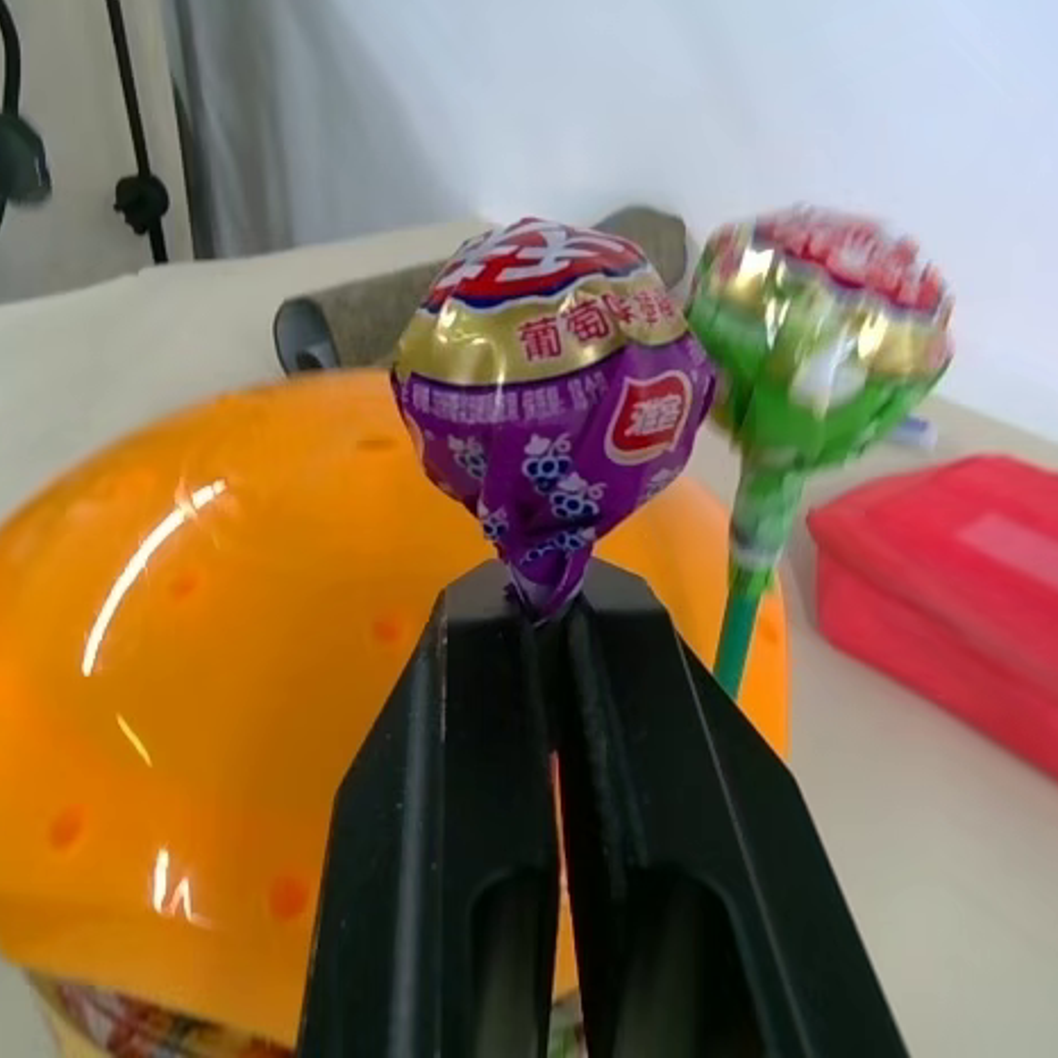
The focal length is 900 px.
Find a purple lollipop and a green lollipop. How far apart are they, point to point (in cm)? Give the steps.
Purple lollipop: at (552, 402), depth: about 7.3 cm
Green lollipop: at (816, 323), depth: about 8.4 cm
Offset across the image: about 2.7 cm
Depth offset = 8.4 - 7.3 = 1.1 cm
Straight-line distance = sqrt(offset across the image^2 + depth offset^2) = sqrt(2.7^2 + 1.1^2) = 2.9 cm
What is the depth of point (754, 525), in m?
0.102
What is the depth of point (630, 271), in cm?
8.0
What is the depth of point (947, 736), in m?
0.373
